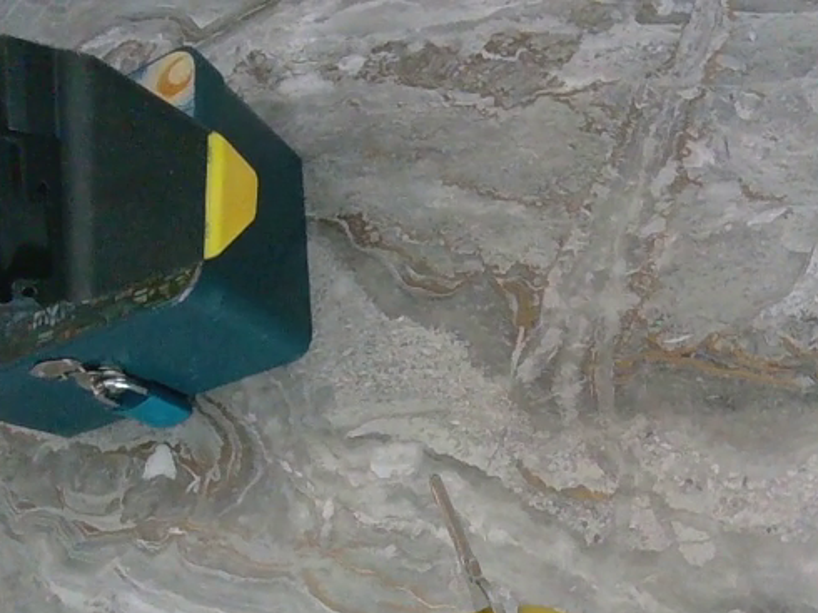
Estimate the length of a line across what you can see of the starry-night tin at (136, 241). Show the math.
Real size ≈ 15.8 cm
Opposite edges: (136, 69), (136, 418)
Size in the image = 418 - 69 = 349 px
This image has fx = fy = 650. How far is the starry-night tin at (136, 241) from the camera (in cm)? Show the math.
Distance from the camera = focal length * real size / size in the image = 650 * 15.8 / 349 = 29.4 cm
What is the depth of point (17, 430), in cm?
36.8
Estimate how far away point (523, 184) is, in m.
0.29
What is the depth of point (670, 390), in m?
0.24
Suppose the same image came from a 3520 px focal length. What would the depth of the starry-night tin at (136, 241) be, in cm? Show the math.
Distance from the camera = focal length * real size / size in the image = 3520 * 15.8 / 349 = 159.4 cm
